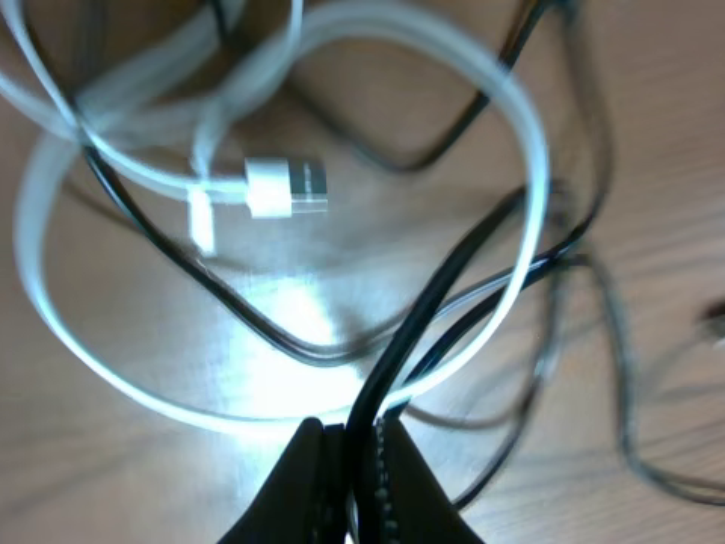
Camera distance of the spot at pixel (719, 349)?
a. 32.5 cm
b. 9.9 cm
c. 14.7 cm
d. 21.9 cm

d. 21.9 cm

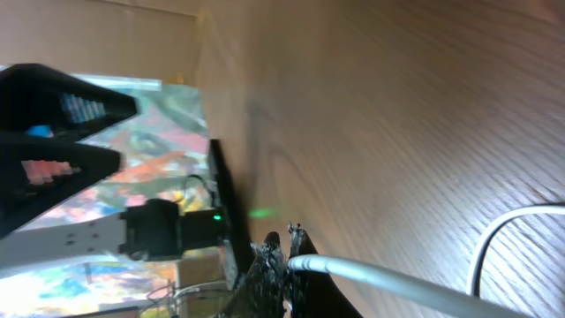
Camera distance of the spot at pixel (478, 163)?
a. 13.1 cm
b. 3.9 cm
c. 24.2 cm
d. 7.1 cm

a. 13.1 cm

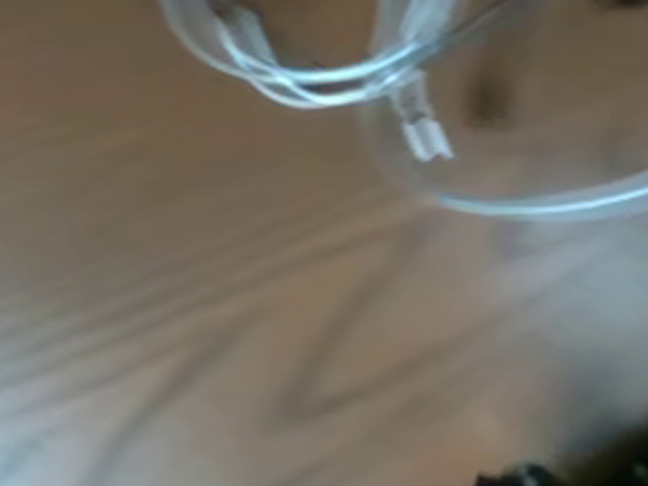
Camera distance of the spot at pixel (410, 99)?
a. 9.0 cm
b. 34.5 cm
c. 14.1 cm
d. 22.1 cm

b. 34.5 cm

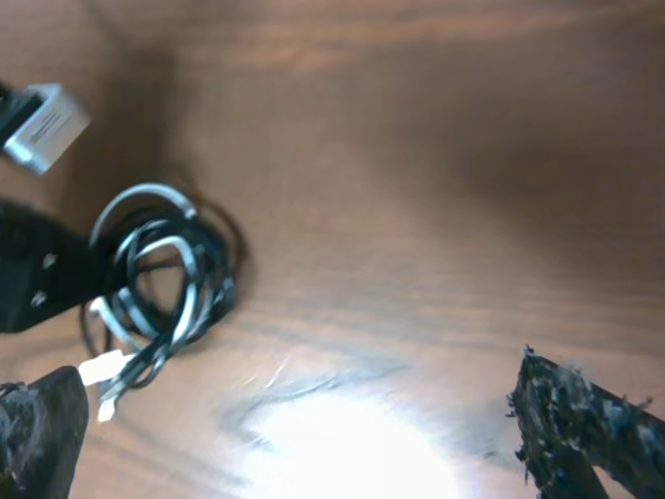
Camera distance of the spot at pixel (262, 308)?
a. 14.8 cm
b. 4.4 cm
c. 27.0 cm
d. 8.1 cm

c. 27.0 cm

